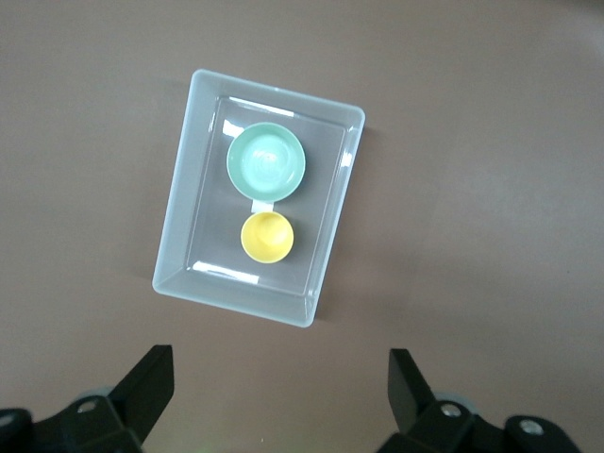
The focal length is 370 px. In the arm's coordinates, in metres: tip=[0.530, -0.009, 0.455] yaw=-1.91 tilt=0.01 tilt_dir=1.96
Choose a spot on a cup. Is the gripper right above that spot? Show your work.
Cup: at (266, 237)
Going straight down, the gripper lands at: (301, 241)
Offset right in the image ≈ -0.054 m
Offset up in the image ≈ 0.013 m
Image right, in the arm's axes = (cos(yaw), sin(yaw)) = (cos(-1.91), sin(-1.91)) = (-0.333, -0.943)
Image up, in the arm's axes = (-sin(yaw), cos(yaw)) = (0.943, -0.333)
Move = offset right · image right + offset up · image up = -0.054 · (-0.333, -0.943) + 0.013 · (0.943, -0.333) = (0.030, 0.047) m
New position = tip + move = (0.530, -0.009) + (0.030, 0.047) = (0.560, 0.038) m
Distance to move = √(0.030² + 0.047²) = 0.056 m
Lined up (within 0.02 m)? 0.056 ≥ 0.02, so no
